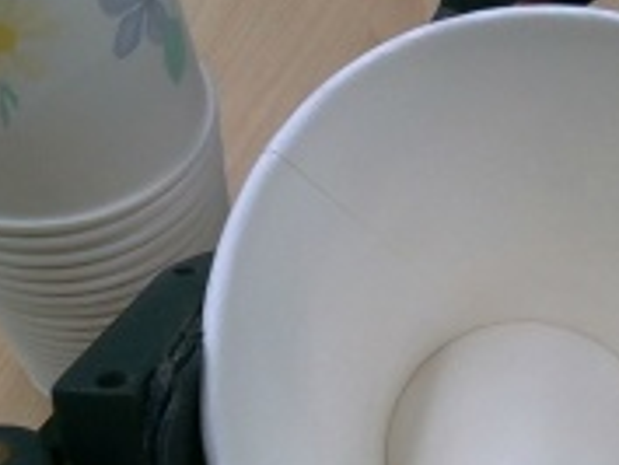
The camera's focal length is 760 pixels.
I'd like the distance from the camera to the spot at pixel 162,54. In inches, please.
It's roughly 6.4 inches from the lens.

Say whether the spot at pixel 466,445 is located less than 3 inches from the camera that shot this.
no

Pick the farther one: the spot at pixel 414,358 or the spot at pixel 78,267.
the spot at pixel 78,267

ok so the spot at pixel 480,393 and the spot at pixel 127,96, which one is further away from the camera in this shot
The spot at pixel 127,96 sits farther back.

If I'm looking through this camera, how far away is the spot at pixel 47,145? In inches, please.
6.2 inches, roughly.

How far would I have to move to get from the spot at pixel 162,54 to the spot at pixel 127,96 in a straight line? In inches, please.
Best guess: 0.5 inches.

